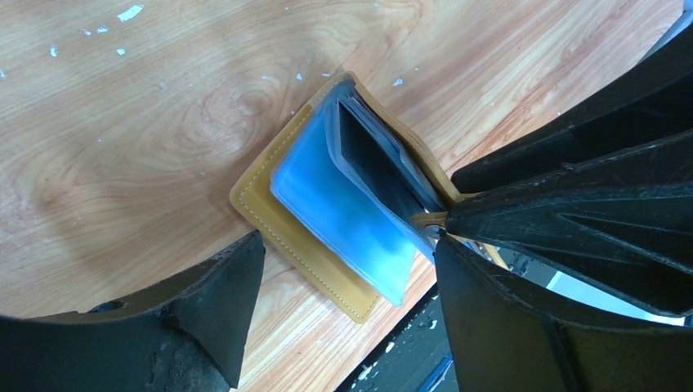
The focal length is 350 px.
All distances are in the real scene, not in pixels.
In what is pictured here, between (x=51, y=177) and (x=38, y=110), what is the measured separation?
0.070ft

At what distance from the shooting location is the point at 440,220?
13.6cm

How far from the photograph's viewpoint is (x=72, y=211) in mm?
120

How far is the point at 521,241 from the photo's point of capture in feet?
0.416

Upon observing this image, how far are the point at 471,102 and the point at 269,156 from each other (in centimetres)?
14.7

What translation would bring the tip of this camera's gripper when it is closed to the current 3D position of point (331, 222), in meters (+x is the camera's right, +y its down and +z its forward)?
(-0.008, -0.007, 0.005)

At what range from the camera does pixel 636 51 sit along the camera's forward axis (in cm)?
38.4

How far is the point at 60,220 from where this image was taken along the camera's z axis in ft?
0.389

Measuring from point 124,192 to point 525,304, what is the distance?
5.30 inches

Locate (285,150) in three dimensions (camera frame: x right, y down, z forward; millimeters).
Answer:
(-30, -22, 157)

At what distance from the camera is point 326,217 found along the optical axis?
153 mm

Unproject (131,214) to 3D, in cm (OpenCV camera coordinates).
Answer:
(-8.3, 0.6, 13.1)

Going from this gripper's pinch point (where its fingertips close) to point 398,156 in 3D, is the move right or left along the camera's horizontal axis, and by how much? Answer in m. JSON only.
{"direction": "right", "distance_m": 0.019}

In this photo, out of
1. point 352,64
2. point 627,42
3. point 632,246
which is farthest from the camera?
point 627,42

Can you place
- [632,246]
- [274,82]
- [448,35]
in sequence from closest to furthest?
[632,246] → [274,82] → [448,35]

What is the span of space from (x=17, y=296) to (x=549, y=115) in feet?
1.146

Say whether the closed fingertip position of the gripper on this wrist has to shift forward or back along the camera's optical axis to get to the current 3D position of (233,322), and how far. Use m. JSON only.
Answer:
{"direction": "back", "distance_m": 0.040}

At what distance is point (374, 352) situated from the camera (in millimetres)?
229

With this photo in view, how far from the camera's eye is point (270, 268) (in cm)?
17.0

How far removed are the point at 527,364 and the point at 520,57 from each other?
9.72 inches

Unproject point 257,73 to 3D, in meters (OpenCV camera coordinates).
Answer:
(-0.040, -0.053, 0.148)

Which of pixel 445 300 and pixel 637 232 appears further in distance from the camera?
pixel 445 300

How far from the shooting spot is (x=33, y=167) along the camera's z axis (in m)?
0.112

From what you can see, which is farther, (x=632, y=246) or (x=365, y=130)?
(x=365, y=130)

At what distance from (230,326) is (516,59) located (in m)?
0.257

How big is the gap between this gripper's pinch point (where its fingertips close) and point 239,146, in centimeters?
6.1

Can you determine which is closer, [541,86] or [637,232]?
[637,232]
